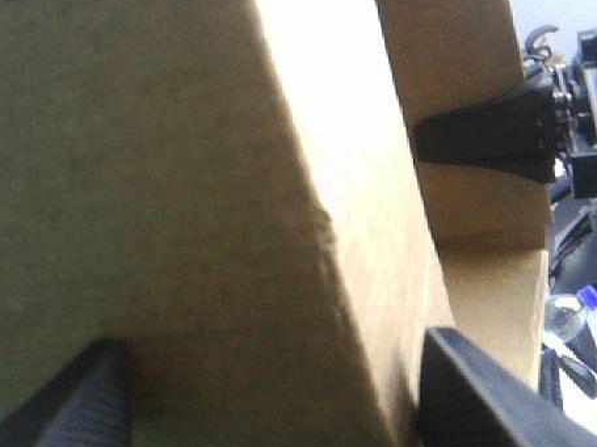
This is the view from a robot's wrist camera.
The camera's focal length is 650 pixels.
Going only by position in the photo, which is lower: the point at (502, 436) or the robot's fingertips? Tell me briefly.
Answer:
In the photo, the point at (502, 436) appears lower than the robot's fingertips.
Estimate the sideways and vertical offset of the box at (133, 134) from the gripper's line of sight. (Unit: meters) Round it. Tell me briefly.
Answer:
That's 0.02 meters to the left and 0.05 meters up.
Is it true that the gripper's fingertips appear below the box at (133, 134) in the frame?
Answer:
Yes.
